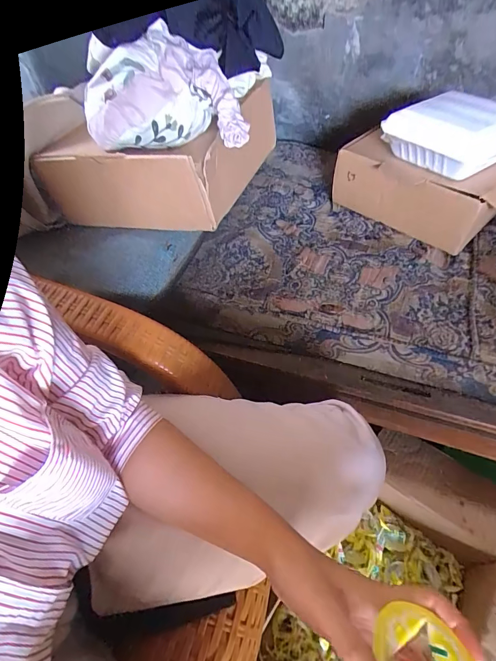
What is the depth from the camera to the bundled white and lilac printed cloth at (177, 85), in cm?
41.9
